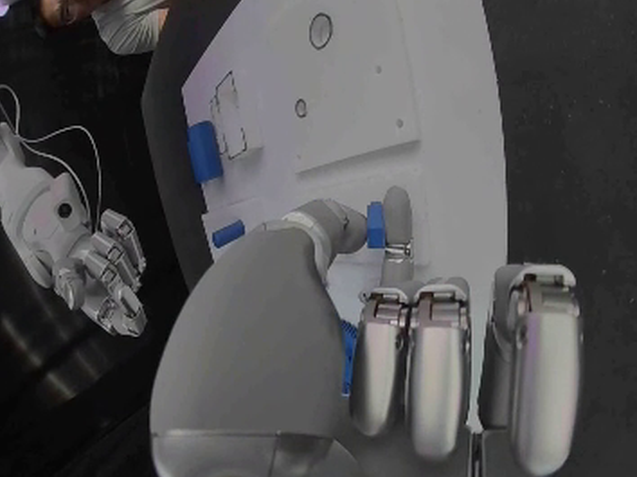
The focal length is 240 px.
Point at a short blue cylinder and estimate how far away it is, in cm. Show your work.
Location: (204, 157)
Opposite edges: (198, 122), (209, 179)
Size in pixels = sqrt((209 - 198)**2 + (179 - 122)**2) = 58 px
Physical size ~ 5.7 cm
Depth = focal length * physical size / size in pixels = 240 * 5.7 / 58 = 23.6 cm
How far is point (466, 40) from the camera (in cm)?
10.3
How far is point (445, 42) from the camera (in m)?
0.109
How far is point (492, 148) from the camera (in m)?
0.115
